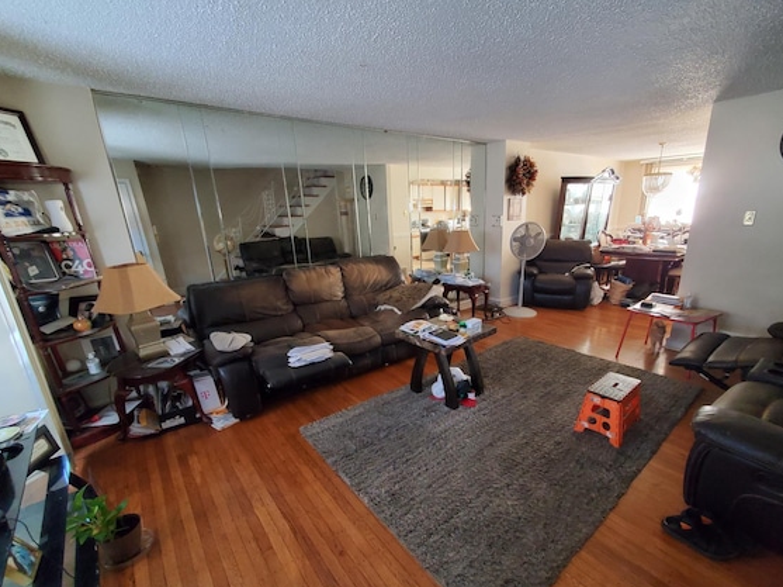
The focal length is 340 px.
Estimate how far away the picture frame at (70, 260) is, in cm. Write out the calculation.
Opposite edges: (49, 241), (96, 276)
True size: about 37.9 cm
Apparent size = sqrt((96 - 49)^2 + (276 - 241)^2) = 59 px
Distance from the camera = focal length * true size / apparent size = 340 * 37.9 / 59 = 218.4 cm
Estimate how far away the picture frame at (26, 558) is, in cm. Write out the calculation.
Opposite edges: (28, 542), (17, 582)
True size: about 12.4 cm
Apparent size = sqrt((28 - 17)^2 + (582 - 542)^2) = 41 px
Distance from the camera = focal length * true size / apparent size = 340 * 12.4 / 41 = 102.8 cm
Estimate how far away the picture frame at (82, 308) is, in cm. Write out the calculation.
Opposite edges: (68, 299), (96, 299)
True size: about 18.4 cm
Apparent size = 96 - 68 = 28 px
Distance from the camera = focal length * true size / apparent size = 340 * 18.4 / 28 = 223.4 cm
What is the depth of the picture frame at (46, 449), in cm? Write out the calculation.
Opposite edges: (44, 424), (35, 471)
True size: about 19.1 cm
Apparent size = sqrt((44 - 35)^2 + (471 - 424)^2) = 48 px
Distance from the camera = focal length * true size / apparent size = 340 * 19.1 / 48 = 135.3 cm
